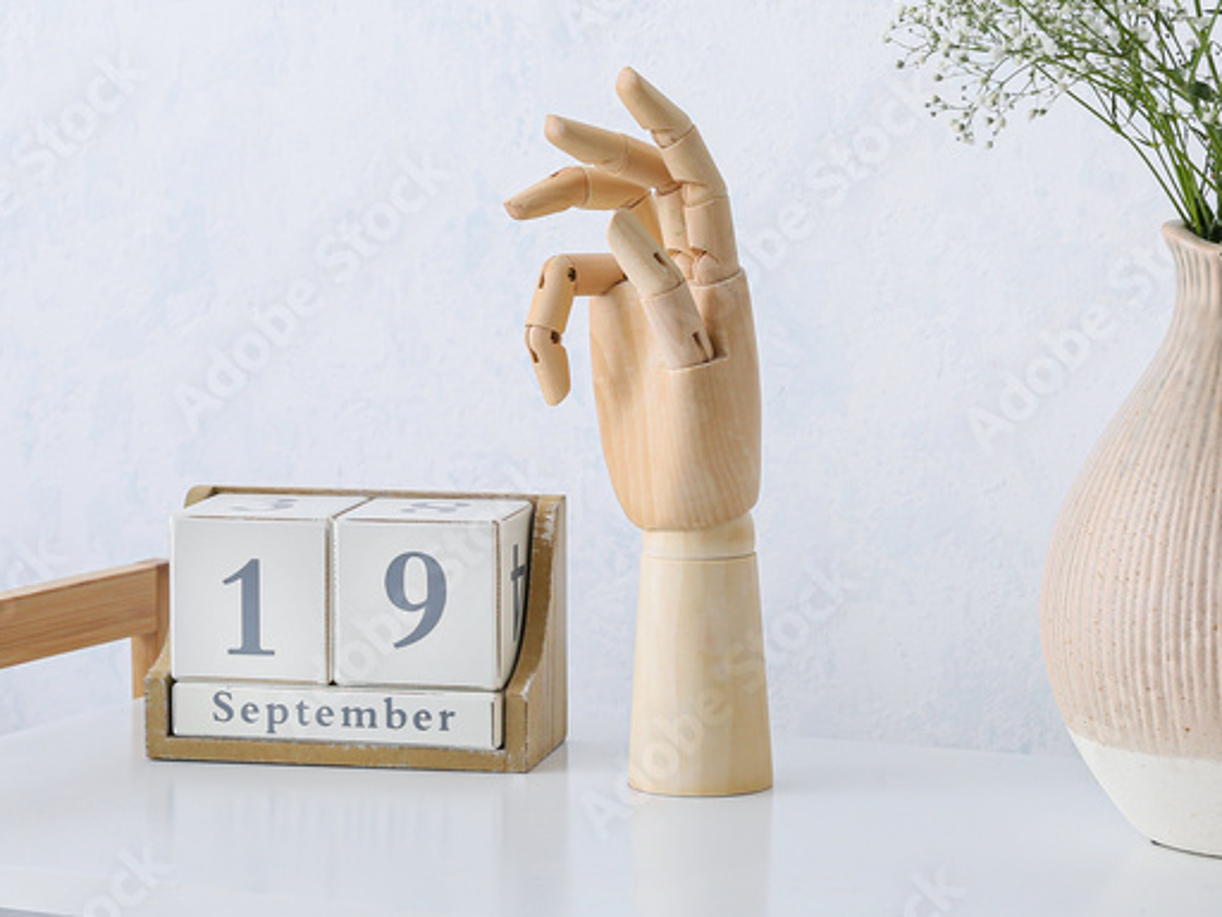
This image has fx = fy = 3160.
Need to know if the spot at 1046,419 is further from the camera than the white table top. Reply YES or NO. YES
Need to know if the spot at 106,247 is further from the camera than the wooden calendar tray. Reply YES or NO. YES
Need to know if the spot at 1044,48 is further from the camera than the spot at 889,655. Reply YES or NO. NO
